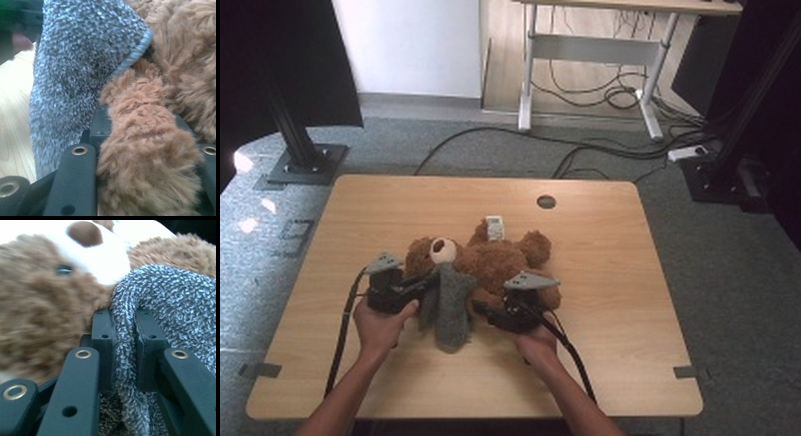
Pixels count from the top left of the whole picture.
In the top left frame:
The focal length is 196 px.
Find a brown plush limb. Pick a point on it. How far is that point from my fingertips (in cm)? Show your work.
Where the fingertips would meet: pixel (132, 119), depth ≈ 11.2 cm
Brown plush limb: pixel (142, 171), depth ≈ 6.5 cm
Ahead = object depth - fingertip depth = 6.5 - 11.2 = -4.7 cm
Right of the fingertips ≈ 0.0 cm
Down from the fingertips ≈ 1.5 cm
Total distance = sqrt(ahead^2 + right^2 + down^2) = sqrt((-4.7)^2 + 0.0^2 + 1.5^2) = 4.9 cm
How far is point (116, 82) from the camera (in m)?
0.10
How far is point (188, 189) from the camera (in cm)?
6.3
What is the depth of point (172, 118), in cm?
7.9
